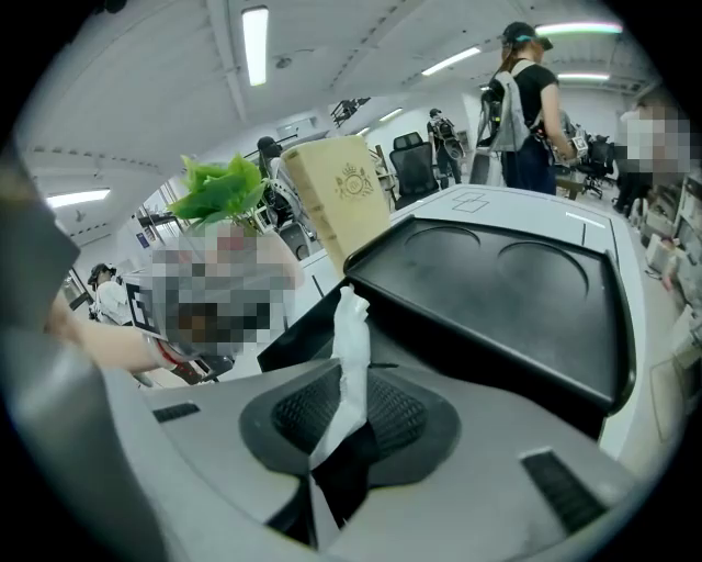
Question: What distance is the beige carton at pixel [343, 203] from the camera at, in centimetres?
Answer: 24.9 cm

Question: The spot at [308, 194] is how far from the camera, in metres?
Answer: 0.215 m

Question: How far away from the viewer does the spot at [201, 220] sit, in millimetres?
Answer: 200 mm

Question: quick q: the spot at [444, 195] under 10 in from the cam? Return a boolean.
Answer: False

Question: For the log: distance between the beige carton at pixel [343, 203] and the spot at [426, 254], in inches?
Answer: 6.1 in

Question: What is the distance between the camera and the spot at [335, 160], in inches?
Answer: 8.8 in

